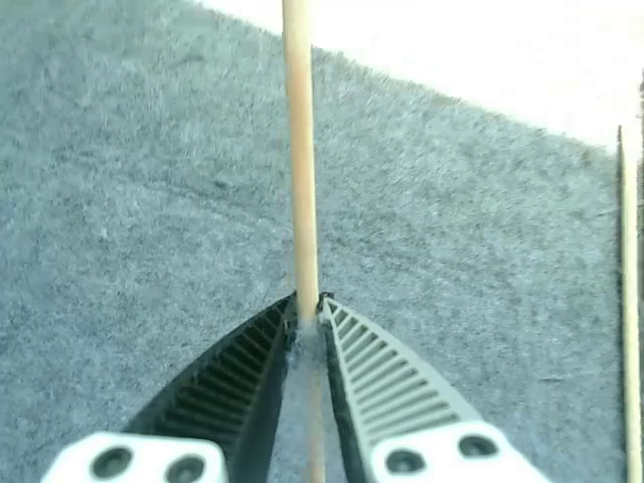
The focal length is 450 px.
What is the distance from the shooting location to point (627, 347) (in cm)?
21.1

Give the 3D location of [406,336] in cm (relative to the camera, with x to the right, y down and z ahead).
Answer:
(3.9, 4.5, 21.5)

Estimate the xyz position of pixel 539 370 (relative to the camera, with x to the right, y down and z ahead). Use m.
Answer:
(0.101, 0.060, 0.212)

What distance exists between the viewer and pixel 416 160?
0.22 meters

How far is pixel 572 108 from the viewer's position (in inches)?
8.77

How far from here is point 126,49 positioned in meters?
0.23

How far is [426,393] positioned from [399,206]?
142 millimetres

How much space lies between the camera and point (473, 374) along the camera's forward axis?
0.21m

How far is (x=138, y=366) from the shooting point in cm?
21.8

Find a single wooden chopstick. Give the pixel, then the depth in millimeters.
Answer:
(300, 151), 118 millimeters

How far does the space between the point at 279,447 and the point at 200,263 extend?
94 millimetres

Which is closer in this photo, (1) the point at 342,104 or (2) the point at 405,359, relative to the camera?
(2) the point at 405,359

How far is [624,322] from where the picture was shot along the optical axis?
8.36 inches

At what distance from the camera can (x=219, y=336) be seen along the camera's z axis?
218 mm

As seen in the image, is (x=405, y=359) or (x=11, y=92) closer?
(x=405, y=359)

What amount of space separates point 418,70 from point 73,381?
0.740ft

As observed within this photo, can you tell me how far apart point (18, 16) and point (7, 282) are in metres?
0.14
